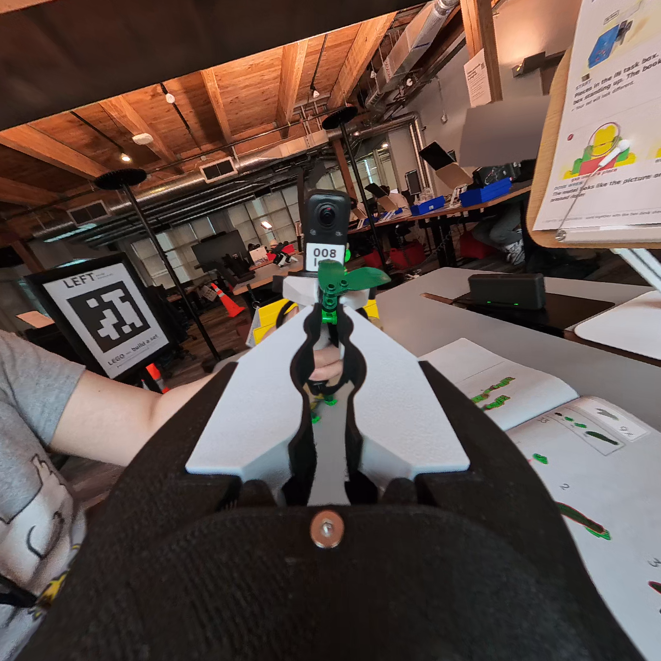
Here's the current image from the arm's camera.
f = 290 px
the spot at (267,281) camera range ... 1.78 meters.
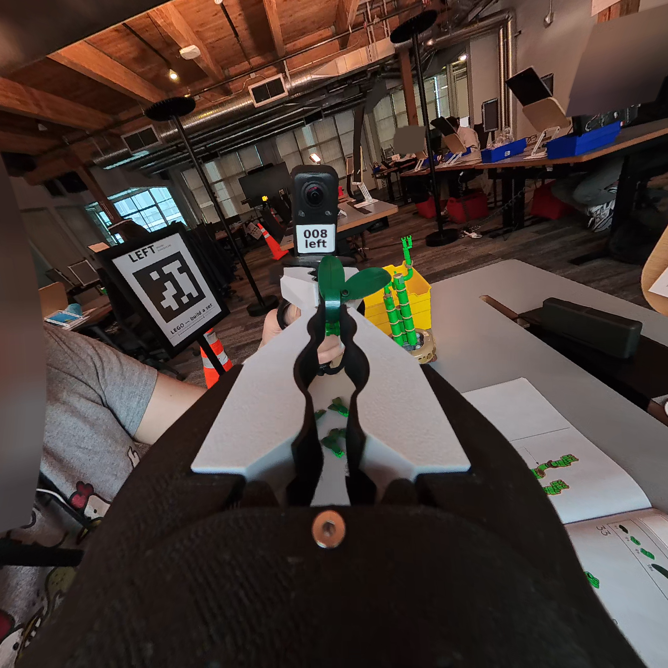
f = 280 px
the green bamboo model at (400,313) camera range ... 0.49 meters.
